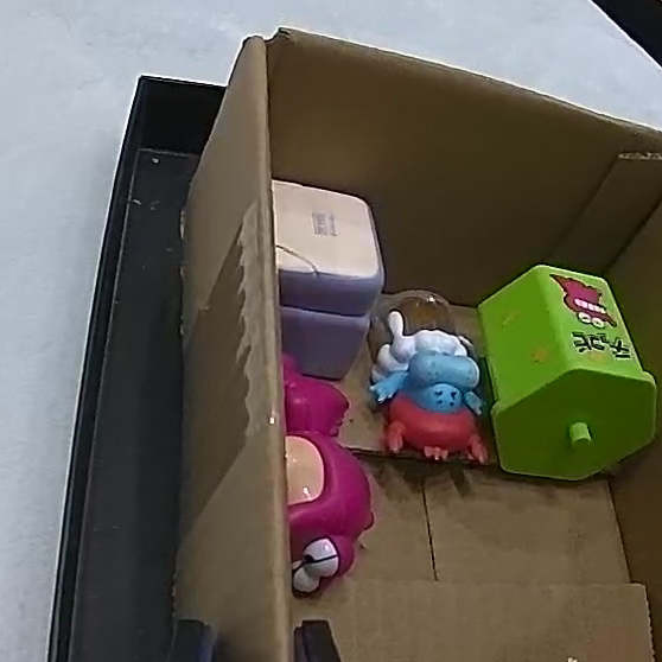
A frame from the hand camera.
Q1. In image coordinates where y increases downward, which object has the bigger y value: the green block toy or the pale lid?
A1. the green block toy

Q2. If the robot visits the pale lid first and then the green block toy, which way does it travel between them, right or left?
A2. right

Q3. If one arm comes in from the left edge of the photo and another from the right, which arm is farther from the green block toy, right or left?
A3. left

